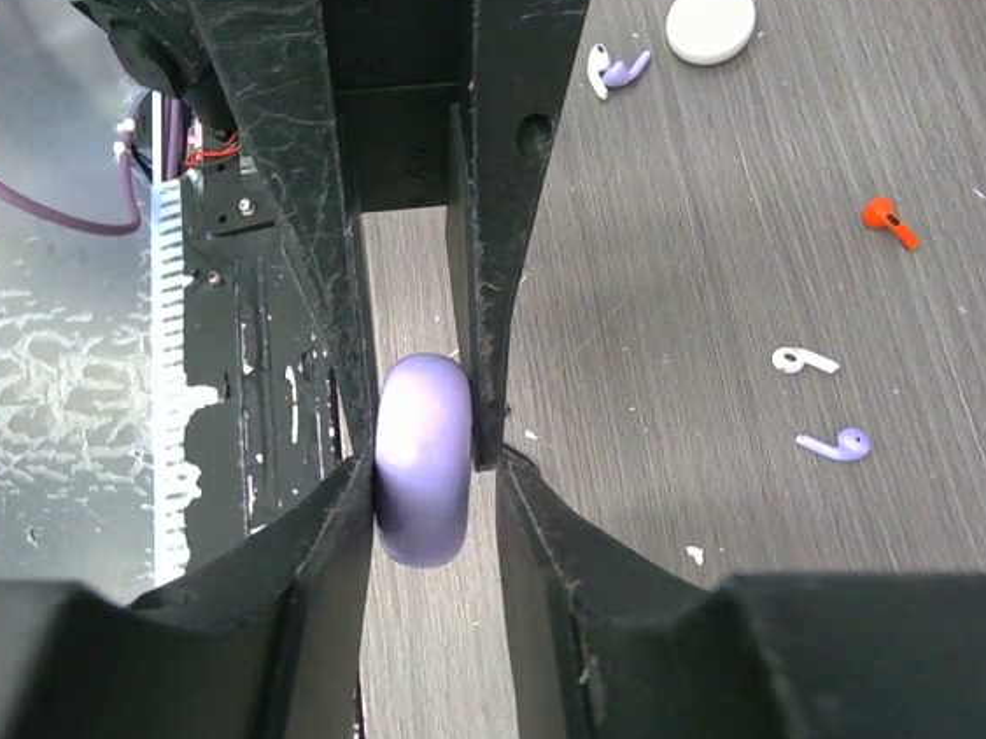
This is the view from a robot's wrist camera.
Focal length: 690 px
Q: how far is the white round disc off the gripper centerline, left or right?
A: 0.156 m right.
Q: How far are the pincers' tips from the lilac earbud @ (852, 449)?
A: Approx. 0.277 m.
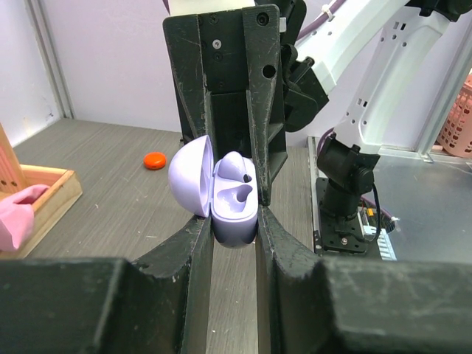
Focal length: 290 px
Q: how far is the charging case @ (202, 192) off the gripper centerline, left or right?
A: 0.011 m left.
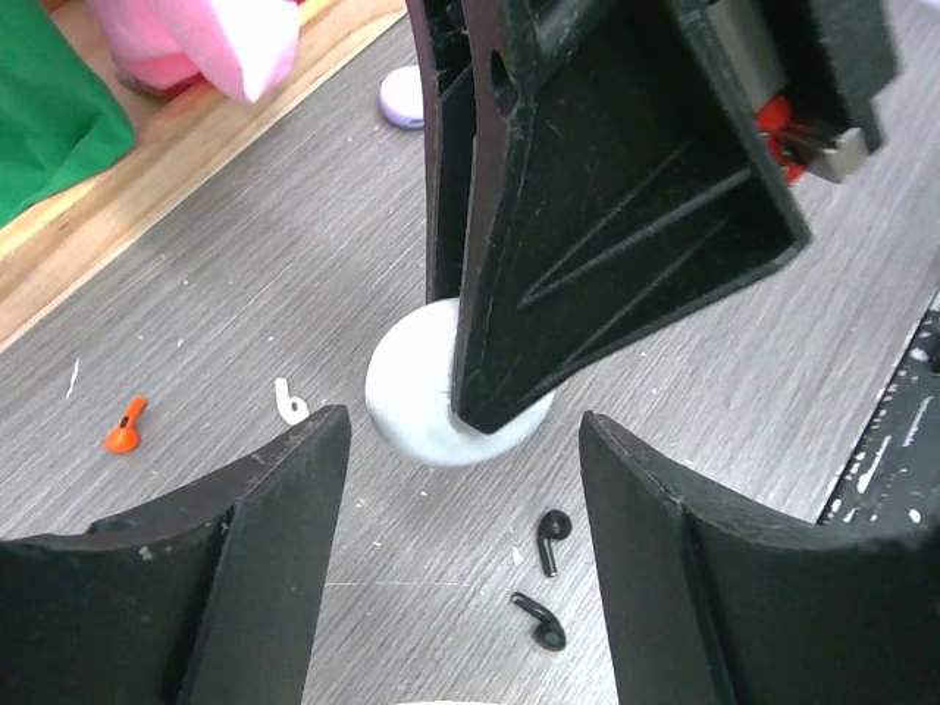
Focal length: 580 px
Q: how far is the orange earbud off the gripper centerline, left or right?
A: 0.182 m left.
